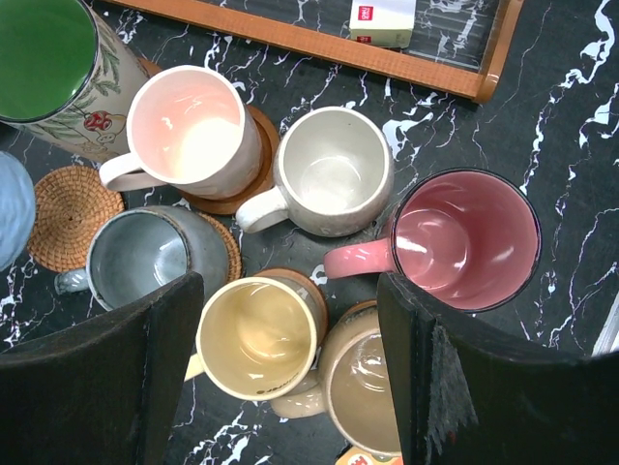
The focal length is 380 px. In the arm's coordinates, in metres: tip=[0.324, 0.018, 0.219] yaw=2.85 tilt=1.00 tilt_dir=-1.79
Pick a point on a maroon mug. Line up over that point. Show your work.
Maroon mug: pixel (462, 236)
Where the gripper would land: (318, 281)
Gap right in the image: about 0.126 m
Gap up in the image: about 0.038 m
Image right, in the arm's axes = (cos(yaw), sin(yaw)) = (cos(2.85), sin(2.85)) = (-0.958, 0.287)
Image up, in the arm's axes = (-sin(yaw), cos(yaw)) = (-0.287, -0.958)
Move = gap right * image right + gap up * image up = 0.126 * (-0.958, 0.287) + 0.038 * (-0.287, -0.958) = (-0.132, 0.000) m
Target = tip + move = (0.324, 0.018) + (-0.132, 0.000) = (0.192, 0.018) m
Length of the move = sqrt((-0.132)^2 + 0.000^2) = 0.132 m
Already lined up (within 0.02 m)? 0.132 >= 0.02, so no
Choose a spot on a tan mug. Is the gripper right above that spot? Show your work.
Tan mug: pixel (263, 324)
Where the gripper would land: (318, 281)
Gap right in the image: about -0.049 m
Gap up in the image: about -0.039 m
Image right, in the arm's axes = (cos(yaw), sin(yaw)) = (cos(2.85), sin(2.85)) = (-0.958, 0.287)
Image up, in the arm's axes = (-sin(yaw), cos(yaw)) = (-0.287, -0.958)
Move = gap right * image right + gap up * image up = -0.049 * (-0.958, 0.287) + (-0.039) * (-0.287, -0.958) = (0.058, 0.023) m
Target = tip + move = (0.324, 0.018) + (0.058, 0.023) = (0.382, 0.041) m
Length of the move = sqrt(0.058^2 + 0.023^2) = 0.062 m
Lined up (within 0.02 m)? 0.062 >= 0.02, so no
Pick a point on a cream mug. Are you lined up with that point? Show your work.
Cream mug: pixel (191, 131)
Where the gripper would land: (318, 281)
Gap right in the image: about -0.104 m
Gap up in the image: about 0.125 m
Image right, in the arm's axes = (cos(yaw), sin(yaw)) = (cos(2.85), sin(2.85)) = (-0.958, 0.287)
Image up, in the arm's axes = (-sin(yaw), cos(yaw)) = (-0.287, -0.958)
Move = gap right * image right + gap up * image up = -0.104 * (-0.958, 0.287) + 0.125 * (-0.287, -0.958) = (0.064, -0.150) m
Target = tip + move = (0.324, 0.018) + (0.064, -0.150) = (0.388, -0.132) m
Length of the move = sqrt(0.064^2 + (-0.150)^2) = 0.163 m
Lined up (within 0.02 m)? 0.163 >= 0.02, so no
